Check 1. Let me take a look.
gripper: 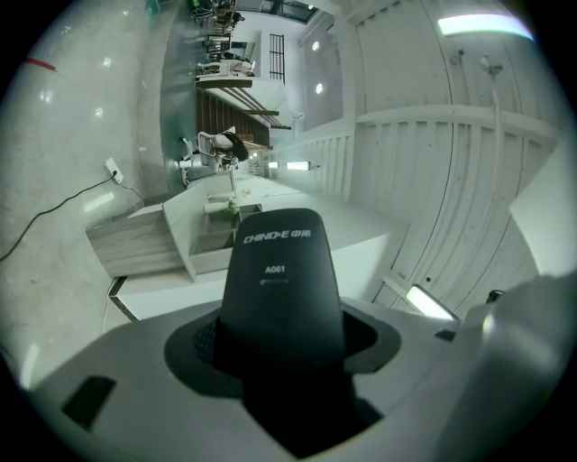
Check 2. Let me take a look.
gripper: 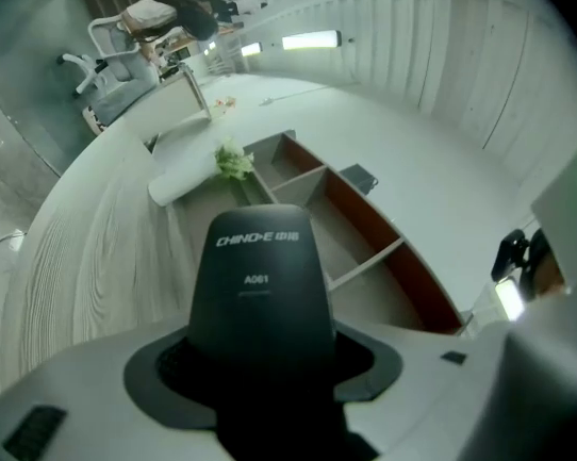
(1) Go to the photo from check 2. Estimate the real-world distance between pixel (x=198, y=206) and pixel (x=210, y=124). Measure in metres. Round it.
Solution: 1.1 m
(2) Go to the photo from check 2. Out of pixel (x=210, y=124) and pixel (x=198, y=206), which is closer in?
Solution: pixel (x=198, y=206)
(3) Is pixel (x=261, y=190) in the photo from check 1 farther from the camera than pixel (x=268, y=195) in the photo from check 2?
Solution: yes
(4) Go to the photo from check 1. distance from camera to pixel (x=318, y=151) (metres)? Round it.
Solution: 2.7 m
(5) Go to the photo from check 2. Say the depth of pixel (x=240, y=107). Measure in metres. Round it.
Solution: 1.4 m
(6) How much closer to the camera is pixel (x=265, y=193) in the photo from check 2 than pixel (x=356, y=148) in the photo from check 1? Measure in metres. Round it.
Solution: 1.2 m
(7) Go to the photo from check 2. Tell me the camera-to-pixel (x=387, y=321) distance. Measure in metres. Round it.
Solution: 0.4 m
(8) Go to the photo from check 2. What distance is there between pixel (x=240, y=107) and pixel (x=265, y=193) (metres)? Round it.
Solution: 1.5 m
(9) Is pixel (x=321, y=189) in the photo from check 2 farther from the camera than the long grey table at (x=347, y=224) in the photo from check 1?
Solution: no
